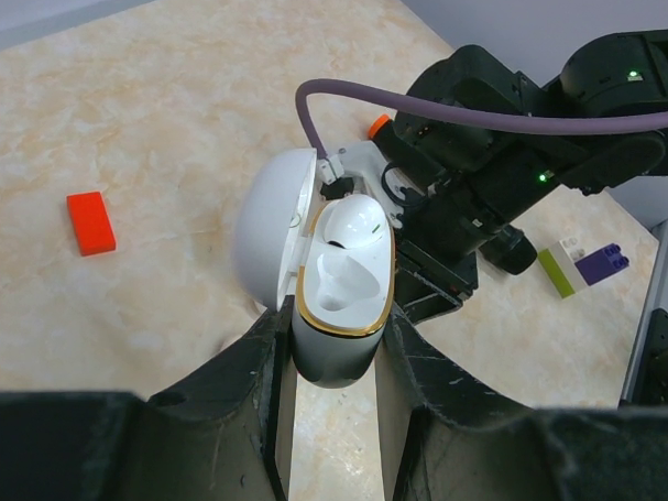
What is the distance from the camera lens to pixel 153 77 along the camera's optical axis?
0.49m

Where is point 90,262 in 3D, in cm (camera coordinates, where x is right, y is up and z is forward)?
(-19.3, -1.0, 37.5)

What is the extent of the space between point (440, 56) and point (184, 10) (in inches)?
15.24

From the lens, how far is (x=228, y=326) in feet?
1.30

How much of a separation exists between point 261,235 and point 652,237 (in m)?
0.83

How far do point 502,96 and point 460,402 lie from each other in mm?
248

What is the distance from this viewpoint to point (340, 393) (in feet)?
1.35

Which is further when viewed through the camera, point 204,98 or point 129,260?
point 204,98

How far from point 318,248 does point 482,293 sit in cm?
46.1

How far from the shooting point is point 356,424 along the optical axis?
40.4cm

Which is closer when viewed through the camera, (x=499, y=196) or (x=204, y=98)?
(x=499, y=196)

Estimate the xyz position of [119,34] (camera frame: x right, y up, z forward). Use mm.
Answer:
(-225, 226, 493)

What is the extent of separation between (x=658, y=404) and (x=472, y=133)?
0.47 m

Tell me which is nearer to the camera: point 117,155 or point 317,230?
point 317,230

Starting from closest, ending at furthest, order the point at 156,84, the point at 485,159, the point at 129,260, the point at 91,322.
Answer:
the point at 485,159 < the point at 91,322 < the point at 129,260 < the point at 156,84

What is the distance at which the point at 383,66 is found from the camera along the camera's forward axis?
659mm

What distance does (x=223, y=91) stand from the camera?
516 millimetres

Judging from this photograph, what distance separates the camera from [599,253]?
21.31 inches

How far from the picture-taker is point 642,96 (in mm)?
252

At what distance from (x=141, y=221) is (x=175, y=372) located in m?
0.13

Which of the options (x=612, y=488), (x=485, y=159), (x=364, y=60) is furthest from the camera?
(x=364, y=60)

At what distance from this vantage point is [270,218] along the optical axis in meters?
0.10

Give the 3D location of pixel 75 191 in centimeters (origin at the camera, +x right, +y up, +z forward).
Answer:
(-21.7, 5.0, 39.7)
